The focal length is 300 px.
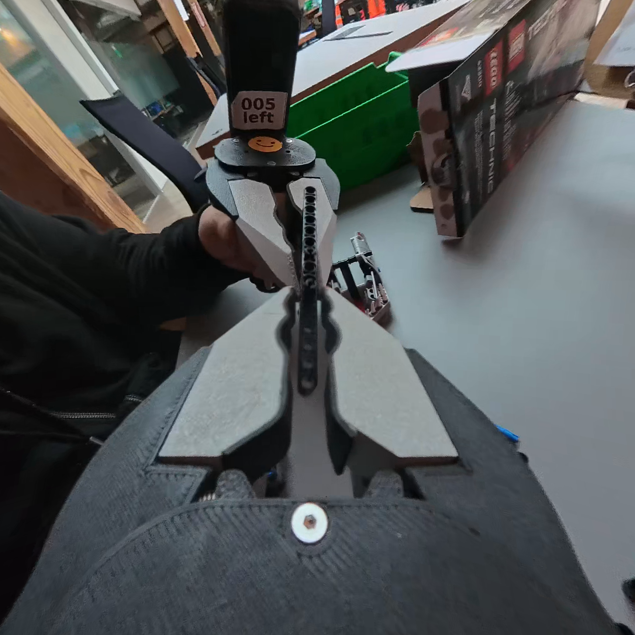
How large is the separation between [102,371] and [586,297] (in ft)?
1.559

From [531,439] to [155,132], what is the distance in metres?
1.685

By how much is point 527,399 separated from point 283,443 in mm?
182

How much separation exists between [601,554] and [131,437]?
0.204 meters

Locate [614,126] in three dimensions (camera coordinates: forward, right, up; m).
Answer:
(0.335, 0.320, 0.208)

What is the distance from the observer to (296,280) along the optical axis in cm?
15.5

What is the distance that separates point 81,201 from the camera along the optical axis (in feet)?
2.755

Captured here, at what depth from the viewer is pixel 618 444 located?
163mm

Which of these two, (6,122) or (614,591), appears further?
(6,122)

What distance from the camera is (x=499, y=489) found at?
60mm

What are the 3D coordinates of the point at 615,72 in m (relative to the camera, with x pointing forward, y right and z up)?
(0.265, 0.254, 0.210)

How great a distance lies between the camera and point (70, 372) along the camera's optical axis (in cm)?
32.0

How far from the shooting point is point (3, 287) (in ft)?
0.958

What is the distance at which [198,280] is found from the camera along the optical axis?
1.118ft

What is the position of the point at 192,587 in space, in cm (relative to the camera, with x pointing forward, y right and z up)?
(4.2, -1.8, -3.9)

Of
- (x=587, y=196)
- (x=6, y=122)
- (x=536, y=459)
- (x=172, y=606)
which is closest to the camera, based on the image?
(x=172, y=606)

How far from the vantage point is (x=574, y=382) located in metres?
0.189

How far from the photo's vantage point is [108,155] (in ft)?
12.302

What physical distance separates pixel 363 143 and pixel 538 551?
465 mm

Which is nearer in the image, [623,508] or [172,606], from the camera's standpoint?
[172,606]

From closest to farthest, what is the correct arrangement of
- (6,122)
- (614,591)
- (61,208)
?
(614,591) < (6,122) < (61,208)

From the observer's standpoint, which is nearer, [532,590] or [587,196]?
[532,590]

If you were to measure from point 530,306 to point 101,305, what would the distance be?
46.5 centimetres
